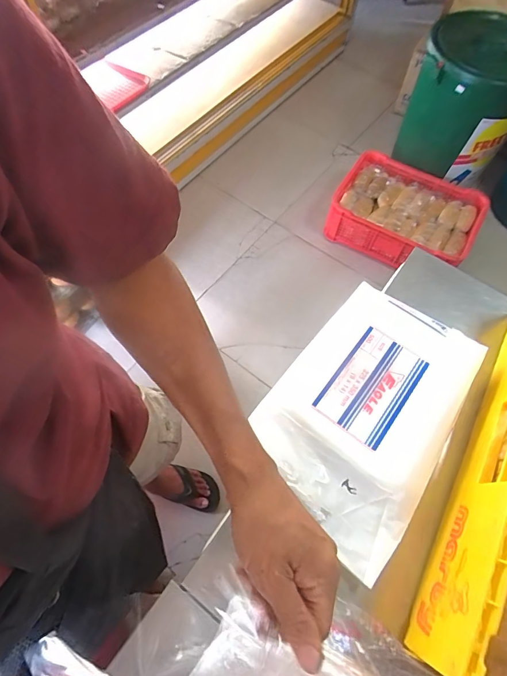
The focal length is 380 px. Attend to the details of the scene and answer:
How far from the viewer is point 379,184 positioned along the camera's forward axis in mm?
1388

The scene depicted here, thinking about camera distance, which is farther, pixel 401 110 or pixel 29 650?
pixel 401 110

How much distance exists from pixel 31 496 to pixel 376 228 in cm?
131.2

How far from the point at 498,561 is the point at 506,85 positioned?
1.317 meters

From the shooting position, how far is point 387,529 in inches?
17.10

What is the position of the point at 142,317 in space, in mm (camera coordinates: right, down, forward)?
(-89, -17, 306)

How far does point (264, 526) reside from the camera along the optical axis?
0.879ft

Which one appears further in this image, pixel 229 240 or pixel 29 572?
pixel 229 240

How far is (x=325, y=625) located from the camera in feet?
0.870

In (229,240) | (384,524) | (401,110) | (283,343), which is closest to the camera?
(384,524)

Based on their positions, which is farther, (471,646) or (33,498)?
(471,646)

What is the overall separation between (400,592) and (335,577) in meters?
0.247

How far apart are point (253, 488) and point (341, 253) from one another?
1313mm

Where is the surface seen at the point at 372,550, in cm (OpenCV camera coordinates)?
(13.4, 24.0, 42.8)

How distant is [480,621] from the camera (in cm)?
32.7

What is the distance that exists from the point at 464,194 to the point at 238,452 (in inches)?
56.42

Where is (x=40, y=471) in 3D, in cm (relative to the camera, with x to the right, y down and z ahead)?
(-14.2, 8.9, 25.2)

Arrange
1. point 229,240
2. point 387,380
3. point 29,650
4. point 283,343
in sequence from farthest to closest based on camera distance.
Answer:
point 229,240, point 283,343, point 387,380, point 29,650

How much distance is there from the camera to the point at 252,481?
0.923ft

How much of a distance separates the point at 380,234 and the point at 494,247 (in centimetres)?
68.9

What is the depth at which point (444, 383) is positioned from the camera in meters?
0.501

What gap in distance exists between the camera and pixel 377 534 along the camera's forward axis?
1.425 feet

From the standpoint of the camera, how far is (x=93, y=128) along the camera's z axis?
210mm
